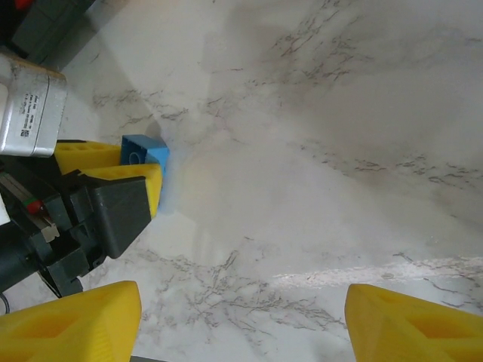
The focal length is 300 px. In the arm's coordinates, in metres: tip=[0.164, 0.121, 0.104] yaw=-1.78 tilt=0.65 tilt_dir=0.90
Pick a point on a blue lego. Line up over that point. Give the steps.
Blue lego: at (139, 148)
Going straight down, the gripper lands at: (337, 223)
Error right in the image ≈ -0.151 m
Error up in the image ≈ 0.041 m
Image right, in the arm's axes = (cos(yaw), sin(yaw)) = (cos(-1.78), sin(-1.78)) = (-0.208, -0.978)
Image up, in the arm's axes = (-sin(yaw), cos(yaw)) = (0.978, -0.208)
Move = error right × image right + error up × image up = -0.151 × (-0.208, -0.978) + 0.041 × (0.978, -0.208) = (0.072, 0.139) m
Target = tip + move = (0.164, 0.121) + (0.072, 0.139) = (0.236, 0.260) m
Distance to move = √(0.072² + 0.139²) = 0.157 m
Already lined up (within 0.02 m)? 0.157 ≥ 0.02, so no
